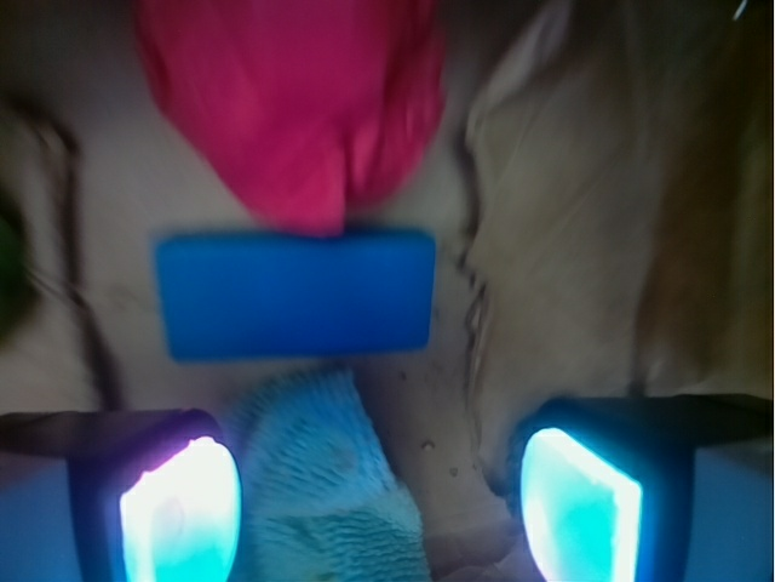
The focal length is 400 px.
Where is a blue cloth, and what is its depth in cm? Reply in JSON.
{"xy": [321, 474], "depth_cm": 9.0}
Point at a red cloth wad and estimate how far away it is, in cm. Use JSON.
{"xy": [297, 102], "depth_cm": 6.1}
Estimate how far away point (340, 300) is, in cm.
9.2
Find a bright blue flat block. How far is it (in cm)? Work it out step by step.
Location: (297, 295)
Opposite edges: (160, 297), (432, 289)
Size in pixels = sqrt((432 - 160)^2 + (297 - 289)^2) = 272 px
Real size: about 6.1 cm
Distance from the camera = focal length * real size / size in pixels = 400 * 6.1 / 272 = 9.0 cm
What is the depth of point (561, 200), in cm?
10.7
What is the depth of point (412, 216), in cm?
10.4
